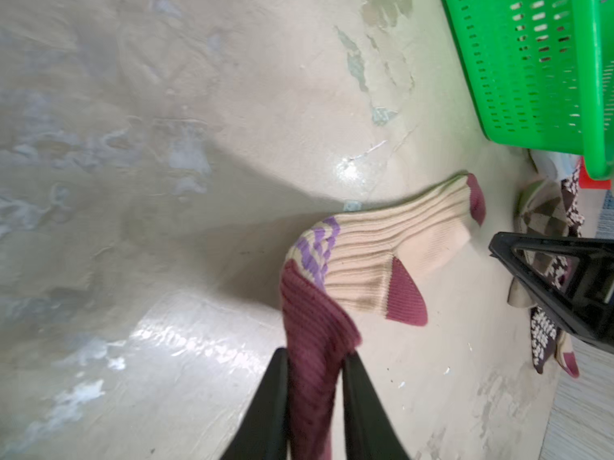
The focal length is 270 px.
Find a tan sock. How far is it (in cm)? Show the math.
Position in the image: (365, 254)
Opposite edges: (379, 209), (416, 323)
Apparent span = sqrt((416 - 379)^2 + (323 - 209)^2) = 120 px
Physical span: about 8.5 cm
Depth = focal length * physical span / apparent span = 270 * 8.5 / 120 = 19.1 cm
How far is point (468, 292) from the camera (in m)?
0.300
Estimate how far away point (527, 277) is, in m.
0.211
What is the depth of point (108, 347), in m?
0.118
